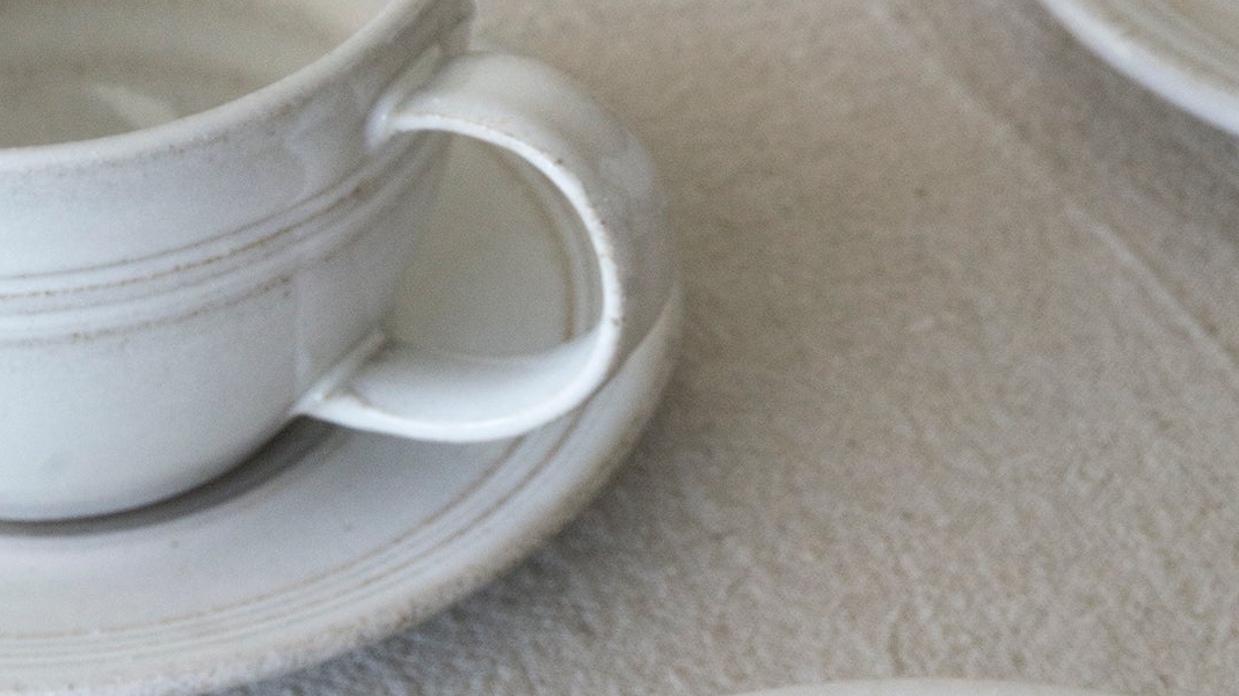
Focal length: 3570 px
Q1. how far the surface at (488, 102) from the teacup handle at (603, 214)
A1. Roughly 19 millimeters.

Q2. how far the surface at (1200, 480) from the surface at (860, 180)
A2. Roughly 85 millimeters.

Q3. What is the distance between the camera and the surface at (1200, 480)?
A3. Roughly 493 millimeters.

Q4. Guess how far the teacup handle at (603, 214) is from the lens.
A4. Roughly 437 millimeters.

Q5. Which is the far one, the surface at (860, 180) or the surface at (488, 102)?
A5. The surface at (860, 180).

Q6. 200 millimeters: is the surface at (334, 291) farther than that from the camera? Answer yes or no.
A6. Yes.

